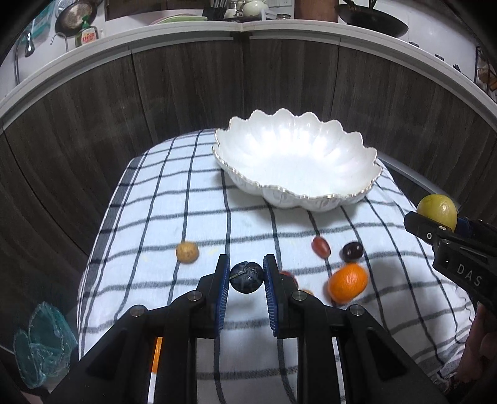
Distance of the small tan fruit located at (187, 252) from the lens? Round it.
around 8 inches
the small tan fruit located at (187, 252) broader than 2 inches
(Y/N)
N
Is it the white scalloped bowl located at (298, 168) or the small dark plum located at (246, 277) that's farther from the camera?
the white scalloped bowl
